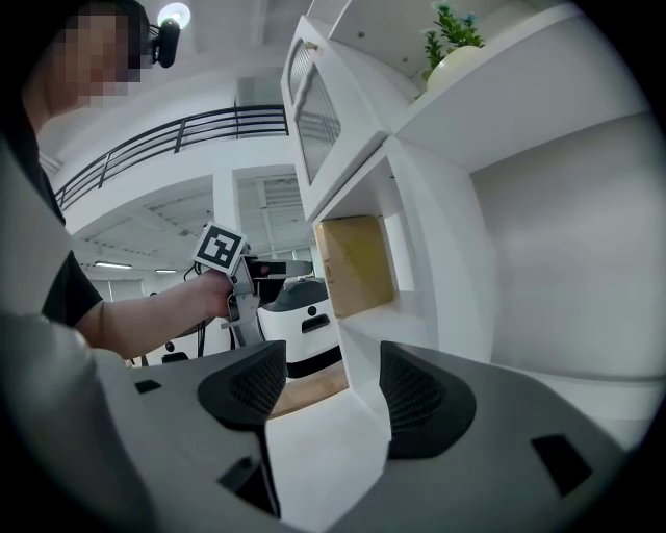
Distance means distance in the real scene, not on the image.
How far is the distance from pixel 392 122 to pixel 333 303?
1.118ft

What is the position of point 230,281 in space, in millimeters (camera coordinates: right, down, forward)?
(-147, 25, 202)

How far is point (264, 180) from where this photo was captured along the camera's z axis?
1899 mm

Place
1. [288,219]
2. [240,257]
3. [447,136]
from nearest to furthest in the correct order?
1. [447,136]
2. [240,257]
3. [288,219]

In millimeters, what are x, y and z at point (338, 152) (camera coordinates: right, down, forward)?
(8, -166, 205)

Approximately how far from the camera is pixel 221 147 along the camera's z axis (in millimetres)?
1317

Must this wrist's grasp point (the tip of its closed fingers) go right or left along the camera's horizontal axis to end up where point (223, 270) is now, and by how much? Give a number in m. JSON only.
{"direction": "left", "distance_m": 0.146}

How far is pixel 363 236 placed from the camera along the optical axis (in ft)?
1.215

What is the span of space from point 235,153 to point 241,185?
19.43 inches

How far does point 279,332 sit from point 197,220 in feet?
10.259

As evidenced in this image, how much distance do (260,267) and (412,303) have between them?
1.078ft

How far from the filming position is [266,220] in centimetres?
321.5

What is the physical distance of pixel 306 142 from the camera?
0.320 meters

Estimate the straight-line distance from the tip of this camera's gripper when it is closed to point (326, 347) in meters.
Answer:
0.836

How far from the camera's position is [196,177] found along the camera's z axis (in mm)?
1229

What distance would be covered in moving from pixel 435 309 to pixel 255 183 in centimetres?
238.4

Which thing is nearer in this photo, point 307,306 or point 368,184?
point 368,184

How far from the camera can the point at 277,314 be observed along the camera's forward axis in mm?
772

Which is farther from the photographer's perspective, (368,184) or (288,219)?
(288,219)

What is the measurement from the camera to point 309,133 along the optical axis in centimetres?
29.3

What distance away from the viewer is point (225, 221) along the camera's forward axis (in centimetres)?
133.8

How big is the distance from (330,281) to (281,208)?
3.138 m

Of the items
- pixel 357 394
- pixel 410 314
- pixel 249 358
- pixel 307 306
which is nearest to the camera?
pixel 249 358

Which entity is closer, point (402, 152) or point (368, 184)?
point (402, 152)

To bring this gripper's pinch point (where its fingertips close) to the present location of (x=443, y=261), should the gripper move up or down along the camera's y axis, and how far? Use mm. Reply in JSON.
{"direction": "up", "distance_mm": 55}

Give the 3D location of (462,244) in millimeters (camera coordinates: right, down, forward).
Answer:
(163, -25, 166)

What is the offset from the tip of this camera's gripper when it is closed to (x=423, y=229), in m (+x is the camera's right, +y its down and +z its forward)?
(0.091, -0.086, 0.028)
